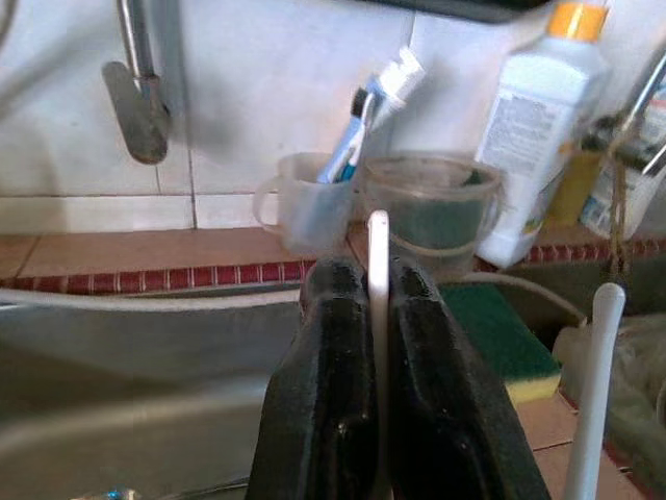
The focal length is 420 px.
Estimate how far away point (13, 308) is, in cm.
31.2
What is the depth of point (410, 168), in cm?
37.8
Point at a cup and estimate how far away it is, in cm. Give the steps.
Location: (313, 208)
Edge pixels: (278, 175), (345, 236)
Size in pixels = √((345 - 278)² + (236 - 175)²) = 91 px
Physical size ≈ 8.2 cm
Distance from the camera = focal length × physical size / size in pixels = 420 × 8.2 / 91 = 37.8 cm
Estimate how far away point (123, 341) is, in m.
0.355
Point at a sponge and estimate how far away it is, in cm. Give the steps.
Location: (510, 348)
Edge pixels: (467, 284), (544, 397)
Size in pixels = √((544 - 467)² + (397 - 284)²) = 137 px
Physical size ≈ 9.7 cm
Distance from the camera = focal length × physical size / size in pixels = 420 × 9.7 / 137 = 29.7 cm
